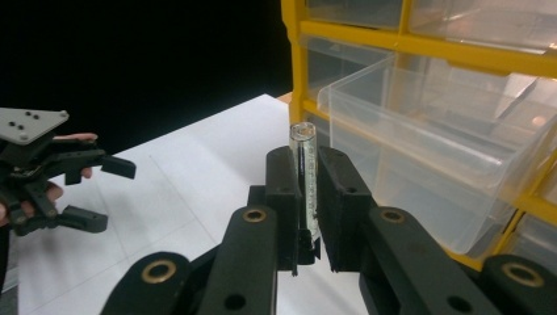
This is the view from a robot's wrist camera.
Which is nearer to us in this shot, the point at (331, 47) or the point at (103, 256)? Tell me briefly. I'd say the point at (331, 47).
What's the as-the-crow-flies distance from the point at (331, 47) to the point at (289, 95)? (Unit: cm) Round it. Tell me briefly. Estimated: 40 centimetres.
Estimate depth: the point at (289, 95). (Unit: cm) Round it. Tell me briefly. About 68 centimetres.
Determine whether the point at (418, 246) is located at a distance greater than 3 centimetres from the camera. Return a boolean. True
